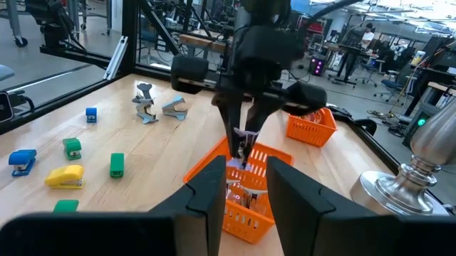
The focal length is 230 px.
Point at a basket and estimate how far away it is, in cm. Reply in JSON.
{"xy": [308, 131], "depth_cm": 52.6}
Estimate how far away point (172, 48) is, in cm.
70.0
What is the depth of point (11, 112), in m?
0.358
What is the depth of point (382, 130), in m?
3.494
